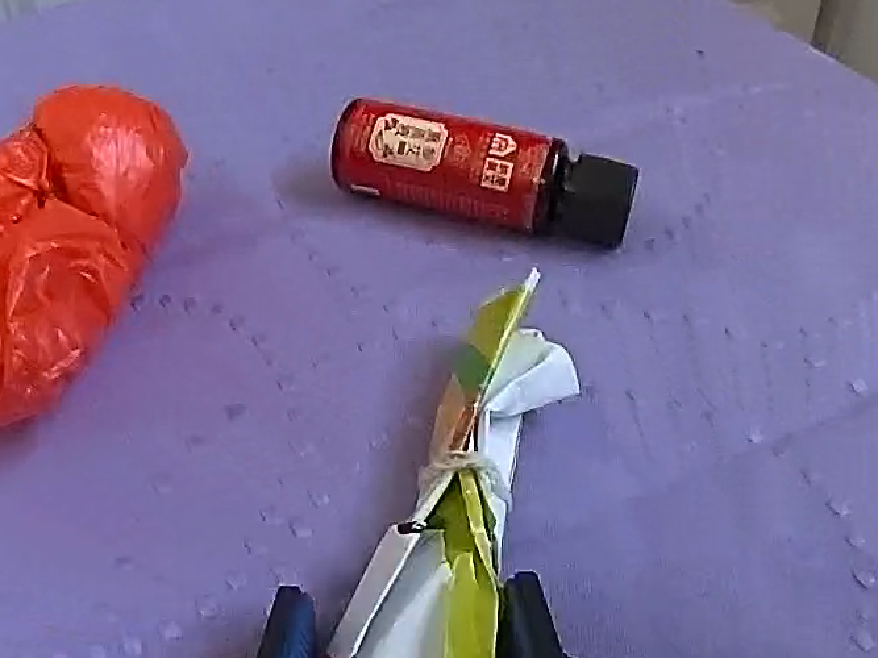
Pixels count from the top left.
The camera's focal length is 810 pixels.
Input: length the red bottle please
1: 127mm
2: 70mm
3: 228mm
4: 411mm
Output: 2: 70mm
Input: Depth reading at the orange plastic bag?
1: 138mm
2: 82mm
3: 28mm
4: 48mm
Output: 1: 138mm
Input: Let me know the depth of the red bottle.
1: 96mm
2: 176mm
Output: 2: 176mm
